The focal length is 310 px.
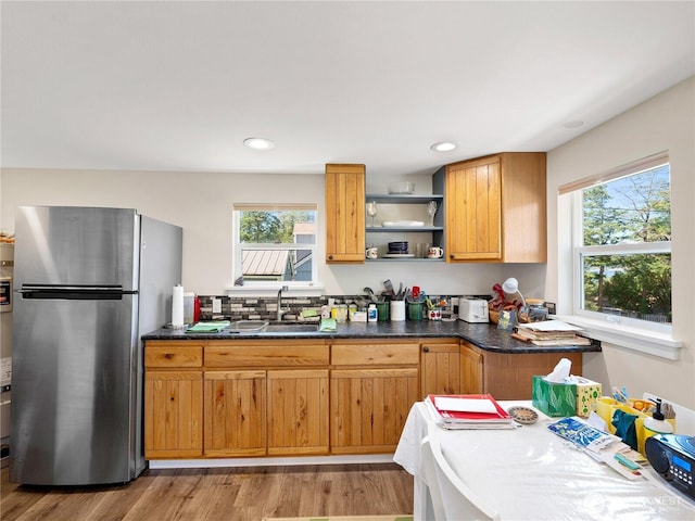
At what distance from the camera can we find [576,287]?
2262 mm

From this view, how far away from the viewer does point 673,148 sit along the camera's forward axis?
1.50m

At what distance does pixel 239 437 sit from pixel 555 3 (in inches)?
108

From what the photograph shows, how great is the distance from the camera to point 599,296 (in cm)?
208

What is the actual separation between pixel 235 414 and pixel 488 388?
66.1 inches

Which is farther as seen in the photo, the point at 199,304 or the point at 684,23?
the point at 199,304

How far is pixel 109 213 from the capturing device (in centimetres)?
197

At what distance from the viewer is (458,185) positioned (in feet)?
8.46

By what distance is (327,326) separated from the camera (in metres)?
2.43

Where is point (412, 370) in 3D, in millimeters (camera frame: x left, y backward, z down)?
(-456, -2207, 779)

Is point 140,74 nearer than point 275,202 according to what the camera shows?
Yes

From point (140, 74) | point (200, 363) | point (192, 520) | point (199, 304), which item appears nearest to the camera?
point (140, 74)

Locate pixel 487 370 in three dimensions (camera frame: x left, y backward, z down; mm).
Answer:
(-864, -1935, 682)

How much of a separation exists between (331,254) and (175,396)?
4.91 feet

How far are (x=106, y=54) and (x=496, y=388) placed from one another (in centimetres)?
259

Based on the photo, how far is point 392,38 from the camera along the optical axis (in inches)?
46.1

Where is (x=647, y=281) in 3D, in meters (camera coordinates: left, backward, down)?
(-1.67, -1.74, 0.12)

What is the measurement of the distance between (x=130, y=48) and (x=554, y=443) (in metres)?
2.11

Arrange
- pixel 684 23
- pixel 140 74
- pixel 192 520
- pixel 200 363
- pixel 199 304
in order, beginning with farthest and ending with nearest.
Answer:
pixel 199 304 → pixel 200 363 → pixel 192 520 → pixel 140 74 → pixel 684 23

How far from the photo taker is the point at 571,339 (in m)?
1.98

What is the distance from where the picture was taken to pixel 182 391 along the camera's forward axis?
2.13m

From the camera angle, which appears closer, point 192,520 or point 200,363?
point 192,520

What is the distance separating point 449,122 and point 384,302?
154cm
